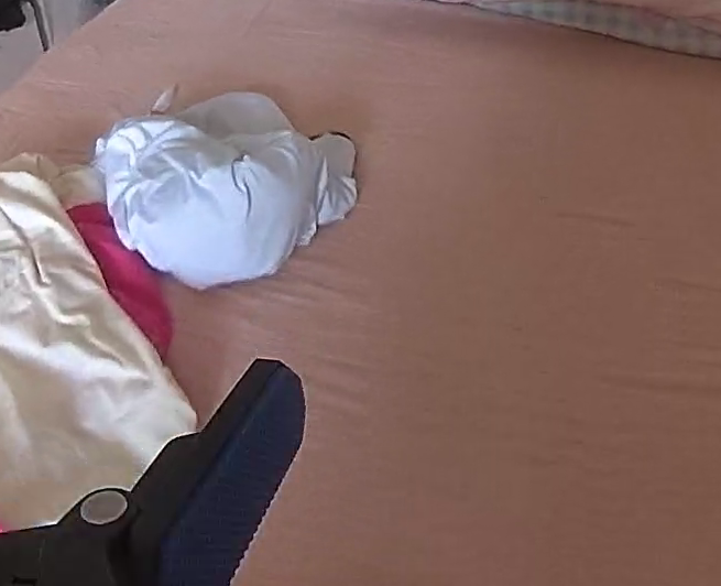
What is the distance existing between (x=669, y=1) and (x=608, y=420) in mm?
564

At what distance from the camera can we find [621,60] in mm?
788

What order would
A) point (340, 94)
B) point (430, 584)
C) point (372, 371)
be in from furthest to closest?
point (340, 94)
point (372, 371)
point (430, 584)

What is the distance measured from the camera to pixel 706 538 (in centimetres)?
35.7

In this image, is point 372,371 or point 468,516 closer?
point 468,516

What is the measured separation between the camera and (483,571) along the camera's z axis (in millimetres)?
370

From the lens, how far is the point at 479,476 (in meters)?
0.416

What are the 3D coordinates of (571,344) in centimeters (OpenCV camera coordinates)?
(15.5, 4.0, 48.5)

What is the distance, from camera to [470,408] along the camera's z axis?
45.5 centimetres

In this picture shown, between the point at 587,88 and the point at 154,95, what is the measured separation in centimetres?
53.9

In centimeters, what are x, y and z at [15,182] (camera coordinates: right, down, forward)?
(-32.9, -8.6, 57.2)

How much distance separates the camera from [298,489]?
42.3cm

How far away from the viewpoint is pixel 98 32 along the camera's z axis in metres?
0.964

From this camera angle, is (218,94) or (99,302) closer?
(99,302)

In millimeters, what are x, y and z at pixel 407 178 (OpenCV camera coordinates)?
(45, -110, 646)

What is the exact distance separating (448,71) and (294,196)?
14.24 inches

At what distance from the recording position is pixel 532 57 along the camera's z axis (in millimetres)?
808

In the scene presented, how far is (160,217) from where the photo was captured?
20.86 inches

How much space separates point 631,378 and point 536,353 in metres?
0.072

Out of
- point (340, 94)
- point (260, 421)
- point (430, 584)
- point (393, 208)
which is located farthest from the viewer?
point (340, 94)

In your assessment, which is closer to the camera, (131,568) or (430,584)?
(131,568)

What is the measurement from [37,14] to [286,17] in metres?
1.392

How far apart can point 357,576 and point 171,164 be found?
34.8 cm
